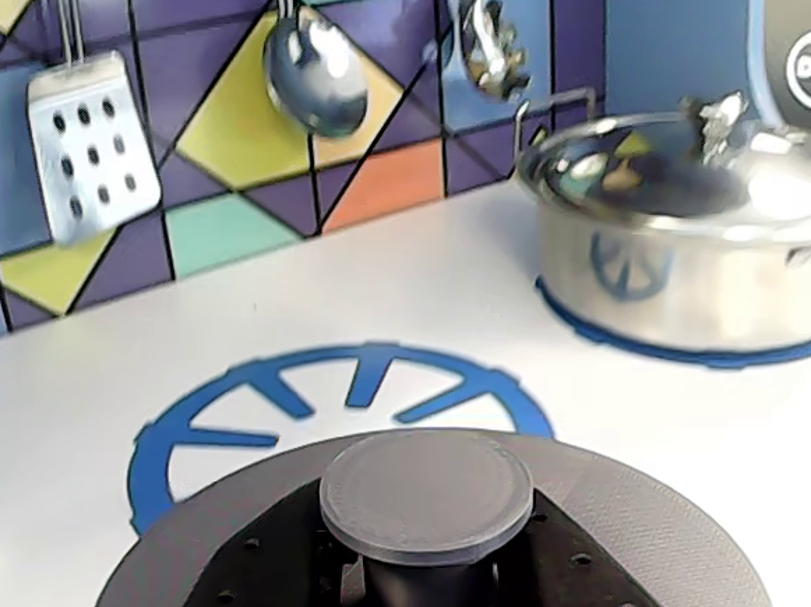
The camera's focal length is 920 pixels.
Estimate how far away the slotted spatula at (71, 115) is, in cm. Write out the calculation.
Real size ≈ 3.4 cm
Endpoints: (29, 128), (131, 98)
Size in pixels = √((131 − 29)² + (128 − 98)²) = 106 px
Depth = focal length × real size ÷ size in pixels = 920 × 3.4 ÷ 106 = 29.5 cm
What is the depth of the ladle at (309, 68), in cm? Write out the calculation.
Real size ≈ 4.3 cm
Endpoints: (268, 34), (364, 115)
Size in pixels = √((364 − 268)² + (115 − 34)²) = 126 px
Depth = focal length × real size ÷ size in pixels = 920 × 4.3 ÷ 126 = 31.4 cm
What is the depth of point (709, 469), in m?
0.196
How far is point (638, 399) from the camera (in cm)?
22.6
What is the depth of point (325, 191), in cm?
35.3
